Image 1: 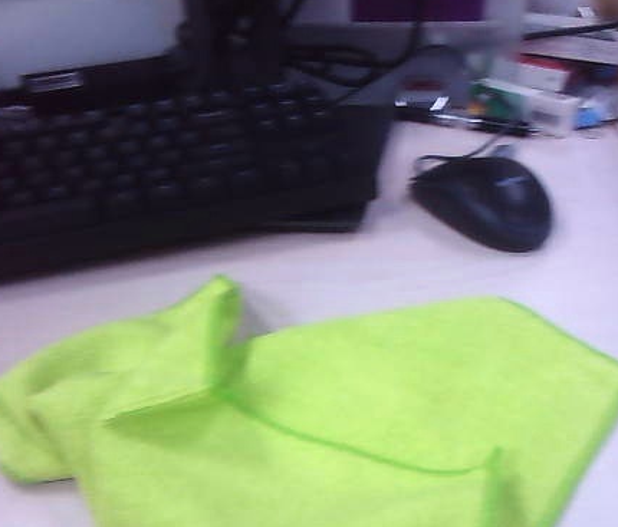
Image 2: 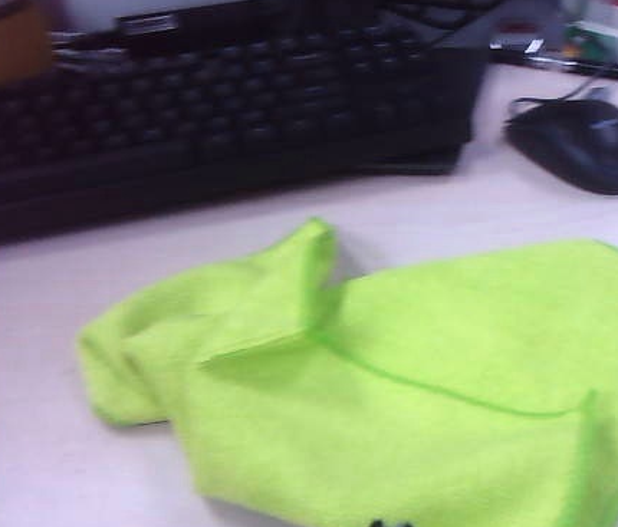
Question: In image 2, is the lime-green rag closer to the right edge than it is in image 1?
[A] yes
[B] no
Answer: [A] yes

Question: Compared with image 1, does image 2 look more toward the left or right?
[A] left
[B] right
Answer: [A] left

